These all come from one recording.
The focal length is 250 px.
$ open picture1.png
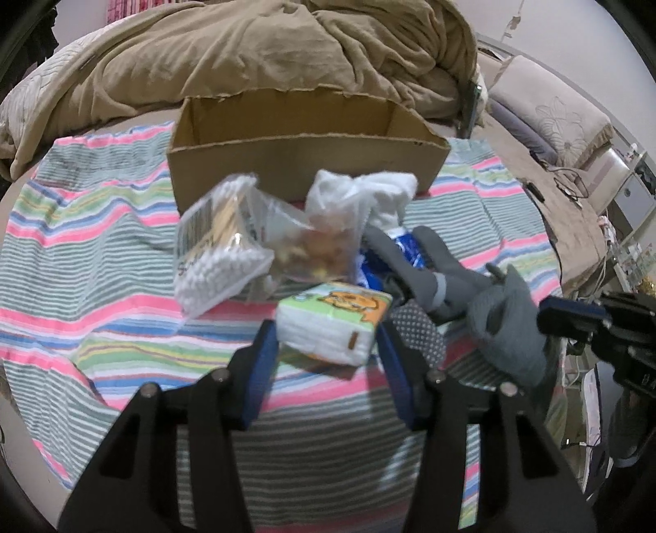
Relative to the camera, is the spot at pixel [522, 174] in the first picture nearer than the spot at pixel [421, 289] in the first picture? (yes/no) no
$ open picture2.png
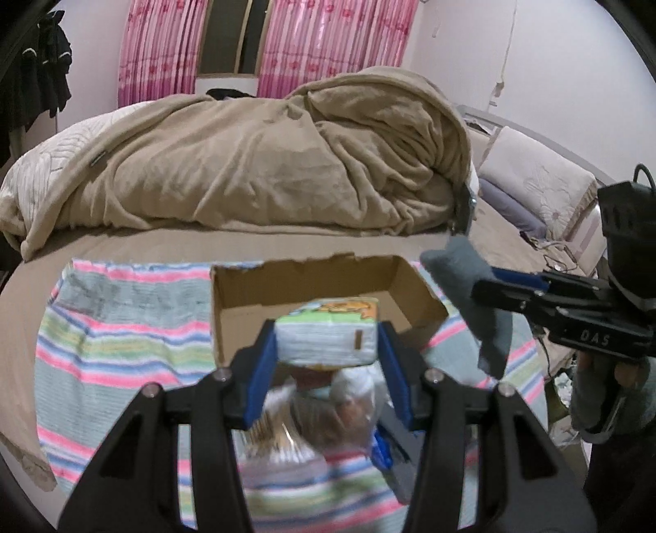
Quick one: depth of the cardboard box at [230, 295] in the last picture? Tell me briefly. Roughly 28.4 cm from the viewpoint.
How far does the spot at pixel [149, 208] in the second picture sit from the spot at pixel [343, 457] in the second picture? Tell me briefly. Straight line: 50.9 cm.
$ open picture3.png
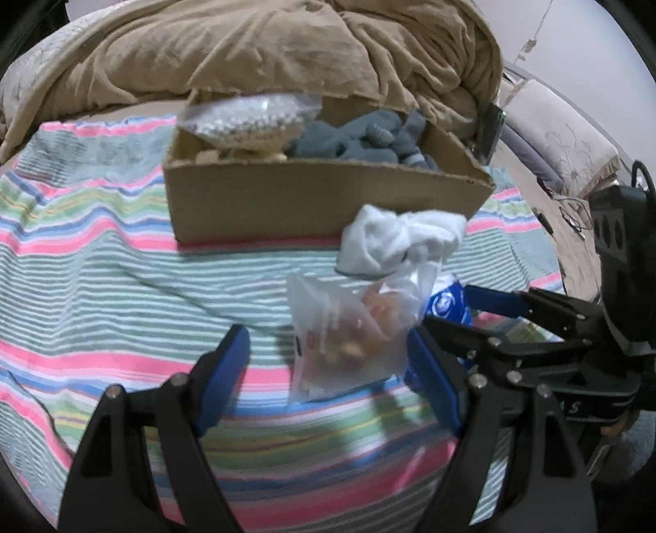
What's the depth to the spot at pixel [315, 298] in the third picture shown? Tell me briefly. Depth: 10.1 cm.
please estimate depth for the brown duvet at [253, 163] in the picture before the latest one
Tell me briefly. It's roughly 43.5 cm from the lens.
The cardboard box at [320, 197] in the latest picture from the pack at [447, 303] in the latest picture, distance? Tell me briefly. Just about 10.8 cm.
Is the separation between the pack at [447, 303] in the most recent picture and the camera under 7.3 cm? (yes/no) no
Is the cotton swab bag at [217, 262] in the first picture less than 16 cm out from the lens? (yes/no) yes
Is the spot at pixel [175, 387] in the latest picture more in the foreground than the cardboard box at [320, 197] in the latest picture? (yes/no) yes
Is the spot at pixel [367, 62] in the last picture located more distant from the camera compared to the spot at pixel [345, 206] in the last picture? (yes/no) yes
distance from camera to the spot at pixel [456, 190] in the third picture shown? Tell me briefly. Maybe 16.6 cm.
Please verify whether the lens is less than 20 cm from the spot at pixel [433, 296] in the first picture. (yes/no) yes
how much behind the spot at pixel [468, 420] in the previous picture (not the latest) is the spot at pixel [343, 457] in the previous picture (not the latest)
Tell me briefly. 13.3 cm more distance.
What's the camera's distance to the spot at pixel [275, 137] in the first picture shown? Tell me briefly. Close to 15.2 cm.
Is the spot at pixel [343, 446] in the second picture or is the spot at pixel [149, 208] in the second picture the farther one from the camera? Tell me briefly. The spot at pixel [149, 208] in the second picture sits farther back.
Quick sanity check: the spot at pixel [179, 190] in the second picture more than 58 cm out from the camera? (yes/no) no
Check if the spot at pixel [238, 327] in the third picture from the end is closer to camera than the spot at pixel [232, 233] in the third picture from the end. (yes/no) no
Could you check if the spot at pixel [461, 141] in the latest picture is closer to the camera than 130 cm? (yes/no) yes
